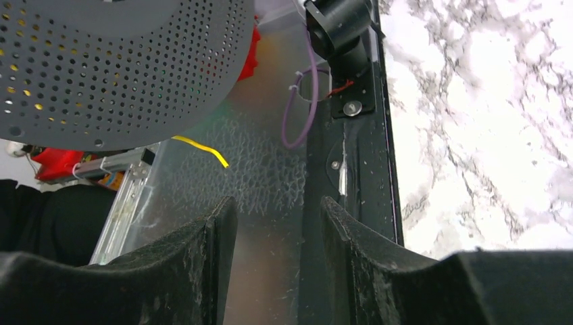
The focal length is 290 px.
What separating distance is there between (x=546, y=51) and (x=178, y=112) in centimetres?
46.5

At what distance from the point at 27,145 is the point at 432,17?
0.97 meters

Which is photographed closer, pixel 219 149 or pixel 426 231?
pixel 426 231

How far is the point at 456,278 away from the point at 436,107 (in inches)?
16.96

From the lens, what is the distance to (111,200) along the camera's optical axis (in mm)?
801

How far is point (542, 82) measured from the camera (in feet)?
1.18

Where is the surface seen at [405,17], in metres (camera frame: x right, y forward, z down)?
(0.211, 0.522, -0.263)

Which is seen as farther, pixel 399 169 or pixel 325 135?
pixel 325 135

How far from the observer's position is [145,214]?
58.9 centimetres

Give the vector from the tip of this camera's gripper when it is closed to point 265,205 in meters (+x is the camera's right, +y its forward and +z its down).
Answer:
(-0.030, 0.311, 0.045)

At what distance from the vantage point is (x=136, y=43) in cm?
14.2

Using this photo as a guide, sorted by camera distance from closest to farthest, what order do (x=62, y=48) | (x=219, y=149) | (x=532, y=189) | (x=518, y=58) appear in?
(x=62, y=48)
(x=532, y=189)
(x=518, y=58)
(x=219, y=149)

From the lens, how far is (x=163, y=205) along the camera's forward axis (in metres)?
0.58

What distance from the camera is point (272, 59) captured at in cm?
63.6

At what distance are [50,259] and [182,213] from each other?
21.59 inches

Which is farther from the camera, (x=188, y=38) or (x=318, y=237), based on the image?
(x=318, y=237)

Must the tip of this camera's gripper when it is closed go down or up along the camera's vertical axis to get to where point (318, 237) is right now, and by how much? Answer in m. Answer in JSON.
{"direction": "down", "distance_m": 0.079}

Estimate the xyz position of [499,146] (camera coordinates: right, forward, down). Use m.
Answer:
(0.253, 0.348, -0.021)

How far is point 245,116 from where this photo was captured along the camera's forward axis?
1.930 ft

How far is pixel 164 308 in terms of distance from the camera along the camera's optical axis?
0.212ft

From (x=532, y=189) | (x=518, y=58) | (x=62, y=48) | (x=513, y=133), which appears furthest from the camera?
(x=518, y=58)

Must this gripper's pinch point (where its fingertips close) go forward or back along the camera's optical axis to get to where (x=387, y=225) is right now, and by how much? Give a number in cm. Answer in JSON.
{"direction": "forward", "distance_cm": 21.3}

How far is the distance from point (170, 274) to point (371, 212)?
0.34m

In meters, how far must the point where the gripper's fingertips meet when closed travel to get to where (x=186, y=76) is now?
0.09

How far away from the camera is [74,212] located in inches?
31.48

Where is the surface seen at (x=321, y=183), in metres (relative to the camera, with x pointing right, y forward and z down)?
(0.049, 0.434, 0.028)

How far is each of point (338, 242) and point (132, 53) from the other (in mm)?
130
